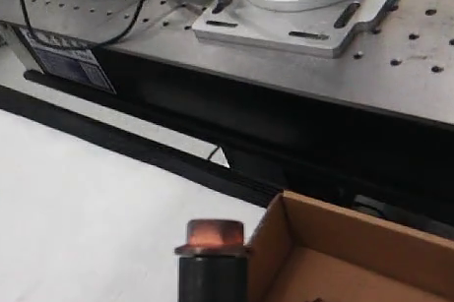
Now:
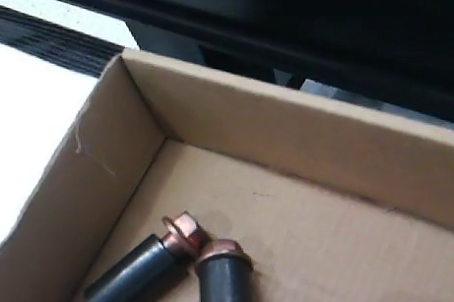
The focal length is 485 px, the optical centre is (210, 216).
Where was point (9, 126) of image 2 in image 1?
[166, 228]
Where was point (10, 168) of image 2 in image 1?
[168, 258]
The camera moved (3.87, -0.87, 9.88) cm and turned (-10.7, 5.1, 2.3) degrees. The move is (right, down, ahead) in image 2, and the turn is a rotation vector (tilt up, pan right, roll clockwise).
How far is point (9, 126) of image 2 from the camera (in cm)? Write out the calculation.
In image 1: (166, 228)
Lens distortion: small
Corrected for the turn = (166, 228) rotated by (10.7, -5.1, -2.3) degrees = (120, 139)
Disparity in x = 120 - 9 = 111 px
Pixels from centre = 120 - 210 = -90 px
Depth = (focal length * move right - pixels from centre * move ahead) / disparity = (485 * 3.87 - (-90) * 9.88) / 111 = (1876.95 - (-889.2)) / 111 = 2766.15 / 111 = 24.9 cm
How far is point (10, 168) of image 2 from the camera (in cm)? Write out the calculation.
In image 1: (168, 258)
Lens distortion: small
Corrected for the turn = (168, 258) rotated by (10.7, -5.1, -2.3) degrees = (124, 170)
Disparity in x = 124 - 10 = 114 px
Pixels from centre = 124 - 210 = -86 px
Depth = (focal length * move right - pixels from centre * move ahead) / disparity = (485 * 3.87 - (-86) * 9.88) / 114 = (1876.95 - (-849.68)) / 114 = 2726.63 / 114 = 23.9 cm
